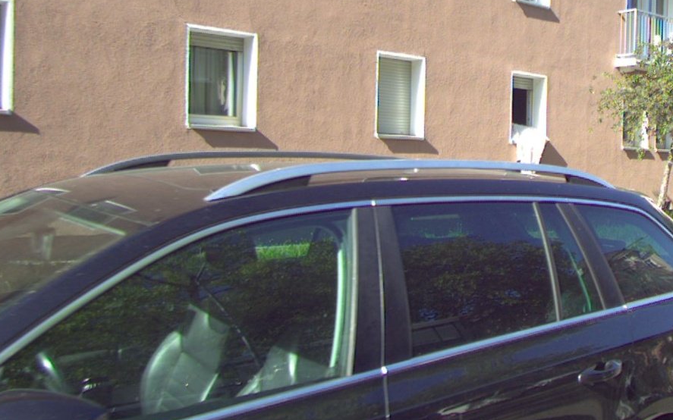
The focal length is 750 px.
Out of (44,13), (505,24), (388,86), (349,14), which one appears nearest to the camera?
(44,13)

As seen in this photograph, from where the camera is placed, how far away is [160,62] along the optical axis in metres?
10.6

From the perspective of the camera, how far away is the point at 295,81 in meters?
11.8

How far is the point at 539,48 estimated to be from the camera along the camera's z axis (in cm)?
1484

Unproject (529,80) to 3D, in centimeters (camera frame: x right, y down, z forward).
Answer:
(402, -259, 1521)

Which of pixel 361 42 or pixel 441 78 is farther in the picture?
pixel 441 78

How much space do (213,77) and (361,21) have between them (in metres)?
2.58

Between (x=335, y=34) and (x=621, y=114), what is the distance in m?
7.86

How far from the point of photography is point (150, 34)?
34.5 feet

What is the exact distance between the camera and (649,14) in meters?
17.2

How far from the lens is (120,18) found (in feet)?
33.8

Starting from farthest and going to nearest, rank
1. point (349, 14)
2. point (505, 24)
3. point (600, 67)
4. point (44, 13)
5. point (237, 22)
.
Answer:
point (600, 67), point (505, 24), point (349, 14), point (237, 22), point (44, 13)

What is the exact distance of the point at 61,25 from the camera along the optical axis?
32.5ft

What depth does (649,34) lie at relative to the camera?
676 inches

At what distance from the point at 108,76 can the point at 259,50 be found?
225cm

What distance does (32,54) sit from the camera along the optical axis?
9.78 meters

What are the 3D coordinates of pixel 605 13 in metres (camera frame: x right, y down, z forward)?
(5.98, -4.21, 16.00)

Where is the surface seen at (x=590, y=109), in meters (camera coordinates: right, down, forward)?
(5.56, -2.11, 15.81)

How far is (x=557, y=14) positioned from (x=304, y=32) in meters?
6.12

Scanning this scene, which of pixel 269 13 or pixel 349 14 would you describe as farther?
pixel 349 14

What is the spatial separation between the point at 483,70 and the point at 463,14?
3.58ft

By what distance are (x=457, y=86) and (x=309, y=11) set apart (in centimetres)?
331

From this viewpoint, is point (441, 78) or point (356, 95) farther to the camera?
point (441, 78)
